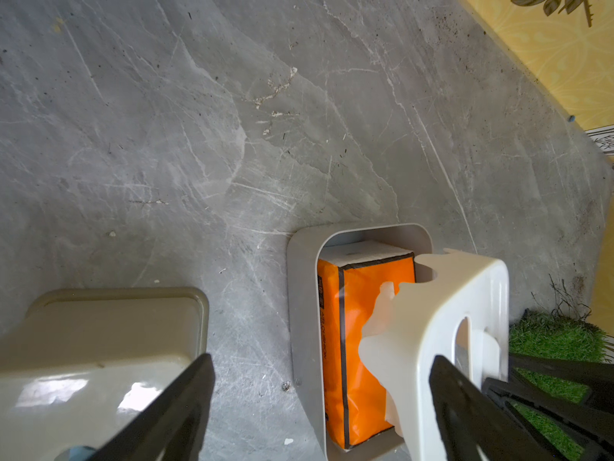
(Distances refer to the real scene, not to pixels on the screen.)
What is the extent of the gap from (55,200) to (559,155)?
73.2 cm

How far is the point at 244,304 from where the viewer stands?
264 mm

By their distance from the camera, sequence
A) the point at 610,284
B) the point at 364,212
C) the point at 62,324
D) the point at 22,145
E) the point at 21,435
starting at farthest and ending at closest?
the point at 610,284
the point at 364,212
the point at 22,145
the point at 62,324
the point at 21,435

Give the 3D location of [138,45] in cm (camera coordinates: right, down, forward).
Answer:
(-14.1, -14.6, 21.9)

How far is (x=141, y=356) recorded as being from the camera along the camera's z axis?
0.15 metres

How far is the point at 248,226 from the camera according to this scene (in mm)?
260

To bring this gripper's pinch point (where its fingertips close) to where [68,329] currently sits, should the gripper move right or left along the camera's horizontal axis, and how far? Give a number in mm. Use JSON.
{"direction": "left", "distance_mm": 154}

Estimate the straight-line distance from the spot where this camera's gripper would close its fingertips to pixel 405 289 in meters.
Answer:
0.10

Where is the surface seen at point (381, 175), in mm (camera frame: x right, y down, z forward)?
(93, -65, 316)

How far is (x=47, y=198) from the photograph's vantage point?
0.20 metres

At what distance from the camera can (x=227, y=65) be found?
0.24 metres

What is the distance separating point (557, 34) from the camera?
0.38 meters

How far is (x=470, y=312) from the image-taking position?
0.17m

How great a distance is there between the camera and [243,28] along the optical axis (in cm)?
24.8

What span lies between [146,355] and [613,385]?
321 mm

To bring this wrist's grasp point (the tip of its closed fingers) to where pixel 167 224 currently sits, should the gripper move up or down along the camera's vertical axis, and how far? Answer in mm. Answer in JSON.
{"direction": "up", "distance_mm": 54}

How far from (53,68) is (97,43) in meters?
0.04

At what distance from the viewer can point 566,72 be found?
16.87 inches

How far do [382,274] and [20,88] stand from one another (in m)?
0.31

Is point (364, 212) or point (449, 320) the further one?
point (364, 212)

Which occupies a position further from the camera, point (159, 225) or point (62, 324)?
point (159, 225)

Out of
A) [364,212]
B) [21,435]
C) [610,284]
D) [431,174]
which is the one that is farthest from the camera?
[610,284]

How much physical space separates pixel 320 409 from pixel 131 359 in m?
0.14

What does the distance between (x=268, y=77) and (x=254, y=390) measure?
0.30 meters

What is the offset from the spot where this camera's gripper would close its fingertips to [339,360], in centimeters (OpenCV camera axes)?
(2.3, 5.2, 11.7)

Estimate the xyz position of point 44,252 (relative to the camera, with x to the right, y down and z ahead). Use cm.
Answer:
(-20.0, 1.5, 20.6)
